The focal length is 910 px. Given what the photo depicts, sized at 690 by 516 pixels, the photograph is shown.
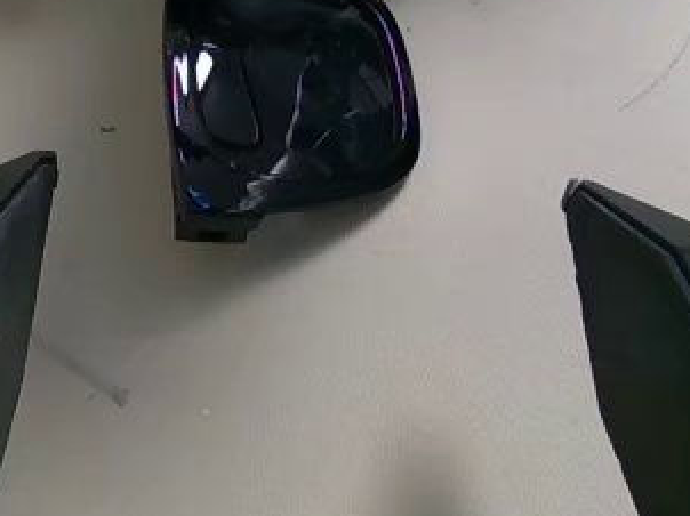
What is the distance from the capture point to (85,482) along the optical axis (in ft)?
0.50

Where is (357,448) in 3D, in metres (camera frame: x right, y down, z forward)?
(0.002, 0.032, 0.160)

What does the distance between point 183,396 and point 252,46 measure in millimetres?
67

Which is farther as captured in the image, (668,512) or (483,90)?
(483,90)

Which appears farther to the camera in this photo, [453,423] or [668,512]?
[453,423]

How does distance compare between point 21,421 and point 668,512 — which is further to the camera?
point 21,421

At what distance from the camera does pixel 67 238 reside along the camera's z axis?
171 millimetres

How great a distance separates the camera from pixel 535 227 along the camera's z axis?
17.9 cm

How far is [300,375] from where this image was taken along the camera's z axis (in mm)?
164

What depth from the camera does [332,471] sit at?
158 millimetres

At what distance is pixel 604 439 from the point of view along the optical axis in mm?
164

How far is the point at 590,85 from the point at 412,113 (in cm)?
4.1

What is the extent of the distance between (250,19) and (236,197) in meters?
0.04

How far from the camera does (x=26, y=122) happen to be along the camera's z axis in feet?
0.59

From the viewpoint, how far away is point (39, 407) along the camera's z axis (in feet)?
0.52

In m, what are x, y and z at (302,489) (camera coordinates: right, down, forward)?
(-0.008, 0.038, 0.156)

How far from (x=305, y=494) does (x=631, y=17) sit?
0.12 metres

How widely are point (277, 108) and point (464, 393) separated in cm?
6.2

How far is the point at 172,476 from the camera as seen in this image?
0.510ft

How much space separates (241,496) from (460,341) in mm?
48

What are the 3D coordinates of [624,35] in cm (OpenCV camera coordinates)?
(6.0, -4.9, 20.0)
